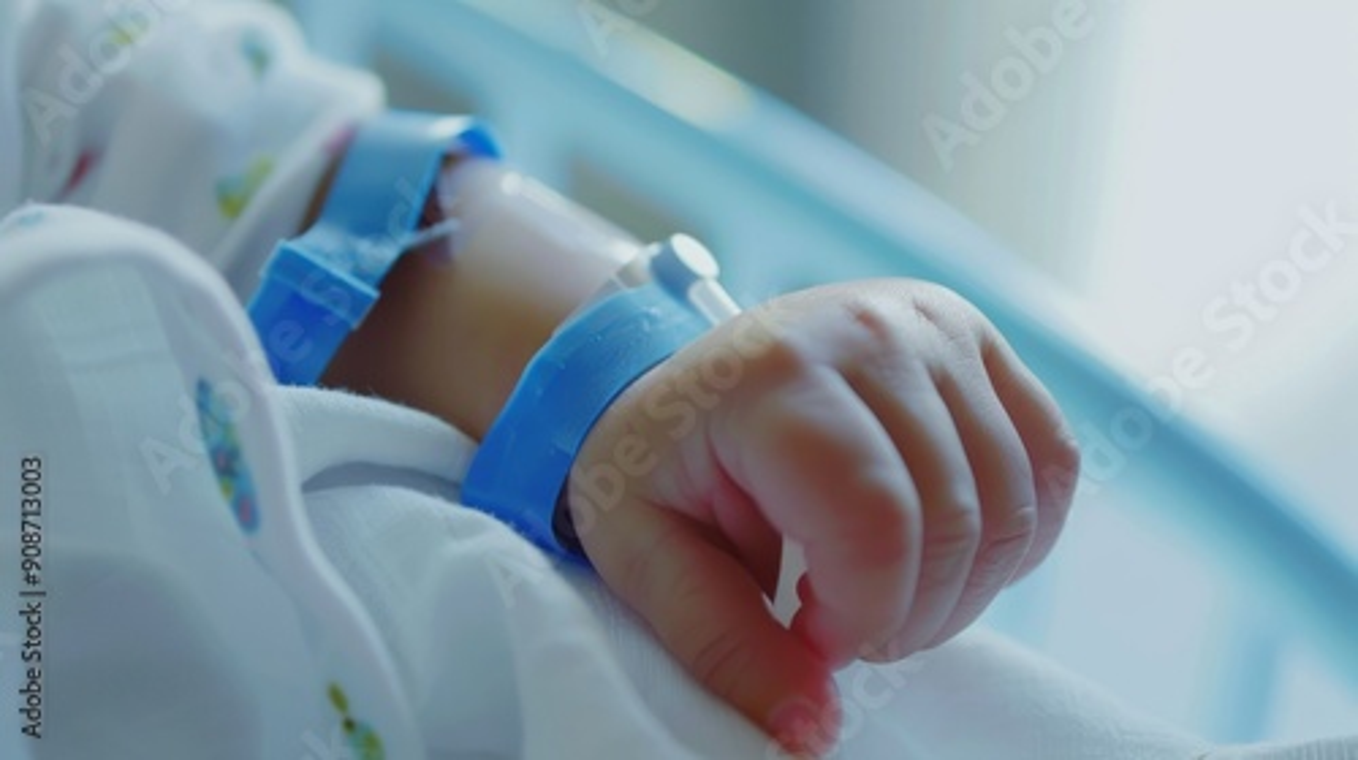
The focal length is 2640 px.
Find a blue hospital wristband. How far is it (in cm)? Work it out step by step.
Position in the image: (582, 394)
Edges: (492, 514), (693, 242)
Apparent span = √((693 − 492)² + (514 − 242)²) = 338 px
Physical span ≈ 3.9 cm
Distance = focal length × physical span / apparent span = 2640 × 3.9 / 338 = 30.5 cm
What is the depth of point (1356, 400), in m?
0.389
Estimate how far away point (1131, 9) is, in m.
0.412
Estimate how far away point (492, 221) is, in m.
0.358
